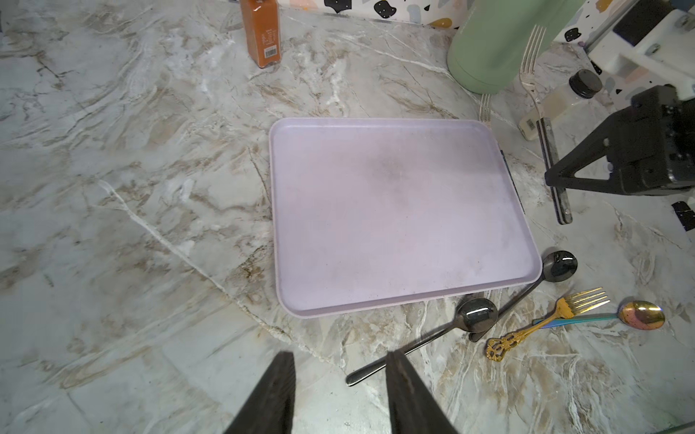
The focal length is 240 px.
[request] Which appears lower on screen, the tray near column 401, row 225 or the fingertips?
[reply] the fingertips
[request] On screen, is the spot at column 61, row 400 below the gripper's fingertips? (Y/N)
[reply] Y
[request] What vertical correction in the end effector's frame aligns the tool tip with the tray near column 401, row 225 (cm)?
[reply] 6.9 centimeters down
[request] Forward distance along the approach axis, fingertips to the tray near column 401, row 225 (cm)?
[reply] 23.9 centimeters
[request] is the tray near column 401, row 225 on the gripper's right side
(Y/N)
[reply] Y
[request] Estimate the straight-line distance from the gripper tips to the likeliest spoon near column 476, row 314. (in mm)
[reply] 270 millimeters
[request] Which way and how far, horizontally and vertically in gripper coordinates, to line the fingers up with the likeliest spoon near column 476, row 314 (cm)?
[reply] 16.4 centimeters to the right, then 14.4 centimeters down
